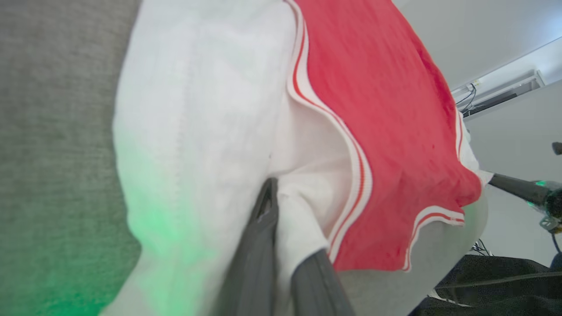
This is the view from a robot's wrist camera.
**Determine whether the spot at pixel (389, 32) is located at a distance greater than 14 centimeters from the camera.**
Yes

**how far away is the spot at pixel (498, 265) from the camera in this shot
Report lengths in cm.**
69.8 centimeters

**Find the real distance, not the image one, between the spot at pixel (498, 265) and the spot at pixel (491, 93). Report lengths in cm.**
106.5 centimeters

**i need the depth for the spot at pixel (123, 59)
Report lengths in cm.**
8.0 centimeters

